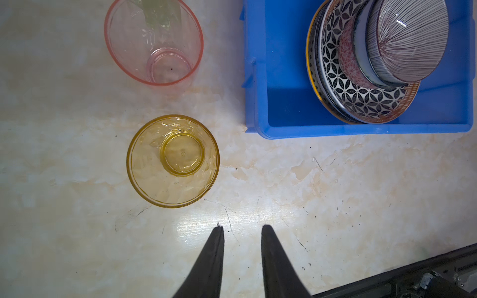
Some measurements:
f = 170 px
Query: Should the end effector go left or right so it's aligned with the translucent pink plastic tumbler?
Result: It's left for the translucent pink plastic tumbler.
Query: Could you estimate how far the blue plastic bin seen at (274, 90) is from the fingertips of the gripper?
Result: Roughly 23 centimetres.
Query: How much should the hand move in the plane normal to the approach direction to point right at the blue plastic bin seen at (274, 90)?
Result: Aligning the claw with the blue plastic bin seen at (274, 90) in gripper coordinates takes 6 centimetres to the right and 4 centimetres up.
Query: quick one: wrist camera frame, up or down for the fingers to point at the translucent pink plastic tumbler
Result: Shift up, then it points at the translucent pink plastic tumbler.
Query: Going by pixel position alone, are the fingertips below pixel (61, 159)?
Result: Yes.
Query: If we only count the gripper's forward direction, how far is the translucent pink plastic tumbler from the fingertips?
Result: 20 centimetres from the fingertips.
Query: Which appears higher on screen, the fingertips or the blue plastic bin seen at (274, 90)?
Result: In the image, the blue plastic bin seen at (274, 90) appears higher than the fingertips.
